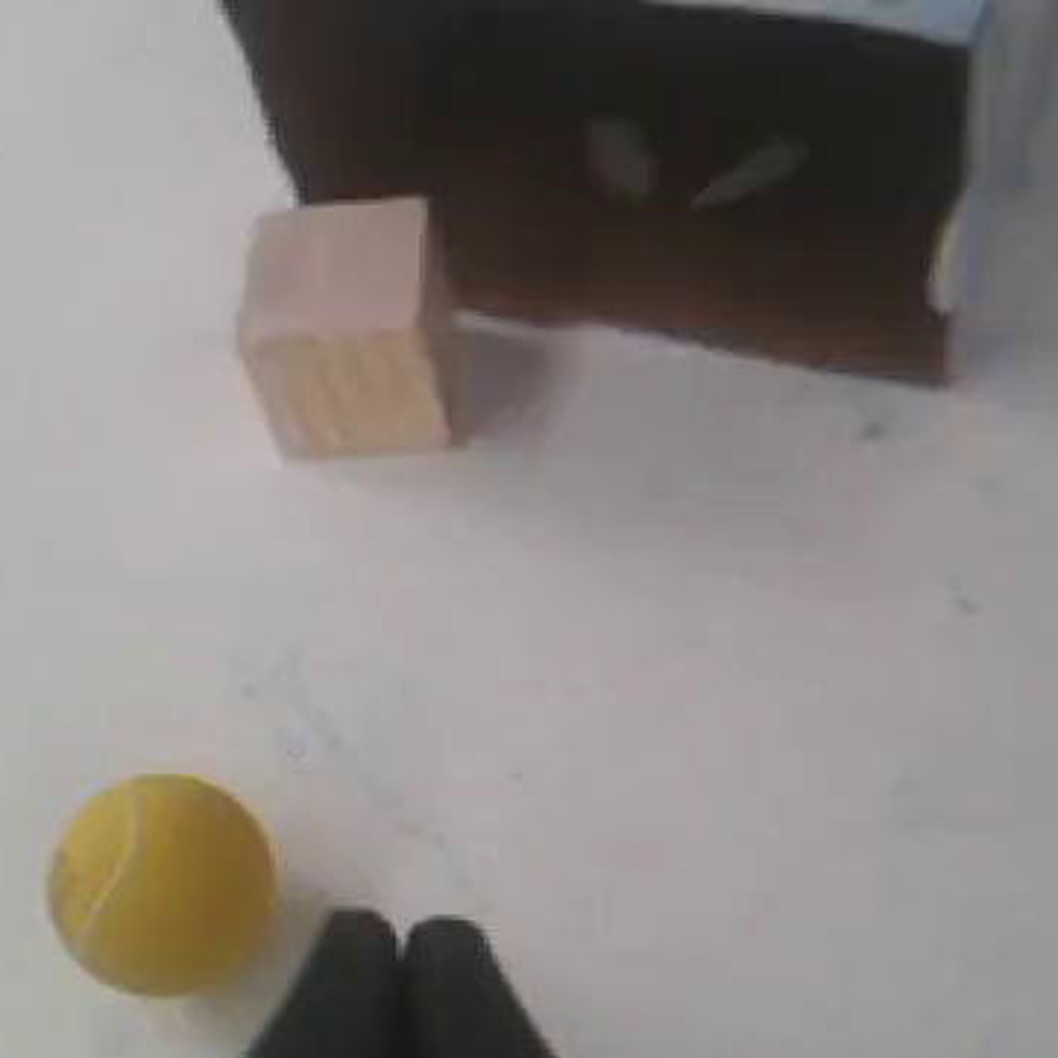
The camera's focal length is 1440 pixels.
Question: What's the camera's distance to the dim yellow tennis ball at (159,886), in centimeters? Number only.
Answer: 35.7

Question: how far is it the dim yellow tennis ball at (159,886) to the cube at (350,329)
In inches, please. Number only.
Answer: 7.2

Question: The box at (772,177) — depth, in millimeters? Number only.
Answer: 515

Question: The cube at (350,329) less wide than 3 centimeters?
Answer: No

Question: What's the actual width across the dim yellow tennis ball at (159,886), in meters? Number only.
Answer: 0.057

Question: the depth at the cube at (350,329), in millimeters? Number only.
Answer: 443

